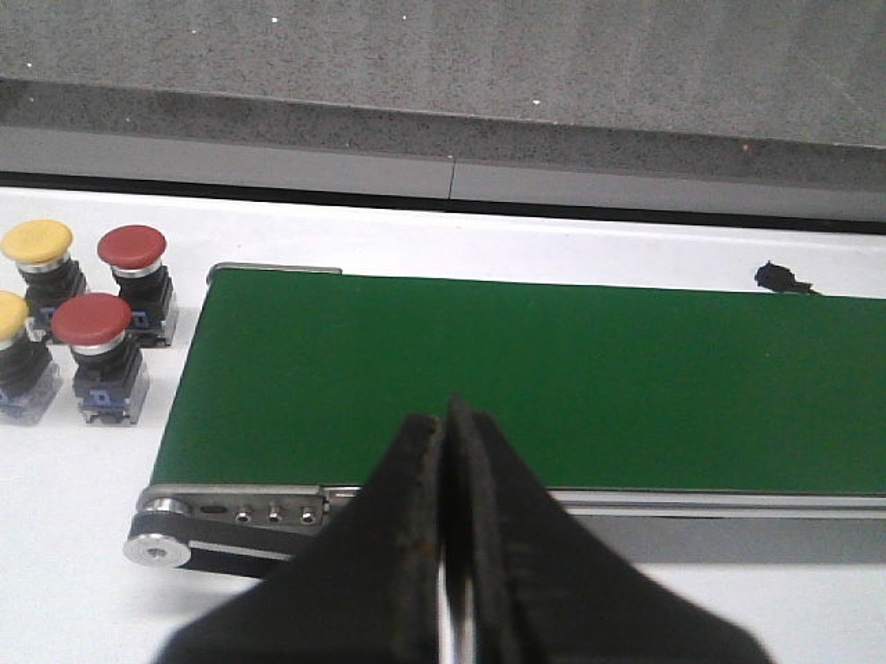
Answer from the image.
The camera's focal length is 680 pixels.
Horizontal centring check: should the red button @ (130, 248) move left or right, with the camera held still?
right

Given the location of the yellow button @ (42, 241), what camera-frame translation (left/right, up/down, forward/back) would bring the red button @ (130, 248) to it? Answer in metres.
left by 0.050 metres, then up by 0.004 metres, then back by 0.005 metres

